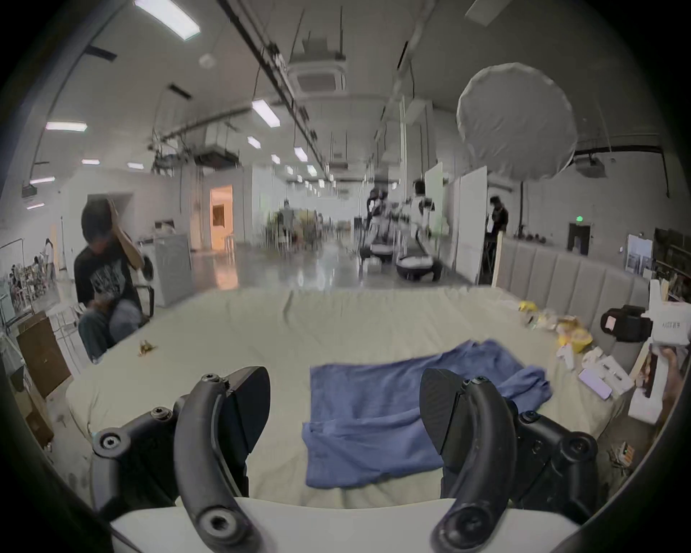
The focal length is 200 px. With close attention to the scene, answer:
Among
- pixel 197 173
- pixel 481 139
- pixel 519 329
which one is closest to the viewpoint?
pixel 519 329

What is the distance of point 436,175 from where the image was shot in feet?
12.456

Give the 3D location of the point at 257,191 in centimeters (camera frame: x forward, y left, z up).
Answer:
(651.2, 316.7, 308.9)

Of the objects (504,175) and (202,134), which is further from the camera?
(202,134)

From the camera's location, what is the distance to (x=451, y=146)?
5.461 m

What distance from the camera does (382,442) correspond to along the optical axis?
30.5cm

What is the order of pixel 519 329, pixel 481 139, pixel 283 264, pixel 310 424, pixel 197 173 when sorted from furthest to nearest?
1. pixel 197 173
2. pixel 283 264
3. pixel 481 139
4. pixel 519 329
5. pixel 310 424

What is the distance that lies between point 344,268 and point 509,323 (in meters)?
3.426

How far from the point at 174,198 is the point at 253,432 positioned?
8479 millimetres

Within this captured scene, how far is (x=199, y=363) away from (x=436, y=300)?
1.085 m

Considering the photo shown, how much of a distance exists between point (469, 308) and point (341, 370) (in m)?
0.750

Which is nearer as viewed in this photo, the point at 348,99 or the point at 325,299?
the point at 325,299

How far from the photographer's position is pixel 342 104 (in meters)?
5.344

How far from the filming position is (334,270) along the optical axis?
12.894 ft

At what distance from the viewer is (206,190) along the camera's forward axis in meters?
6.008

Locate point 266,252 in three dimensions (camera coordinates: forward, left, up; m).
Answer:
(5.856, 2.401, 0.760)

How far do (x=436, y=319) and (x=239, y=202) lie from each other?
295.26 inches

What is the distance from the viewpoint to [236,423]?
71mm

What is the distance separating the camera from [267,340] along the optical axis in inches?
25.99

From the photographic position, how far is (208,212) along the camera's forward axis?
6.210 meters

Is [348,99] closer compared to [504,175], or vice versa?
[504,175]

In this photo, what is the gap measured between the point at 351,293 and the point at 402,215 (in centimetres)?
218.6

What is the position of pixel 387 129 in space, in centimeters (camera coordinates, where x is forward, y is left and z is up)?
(615.1, -152.7, 542.7)
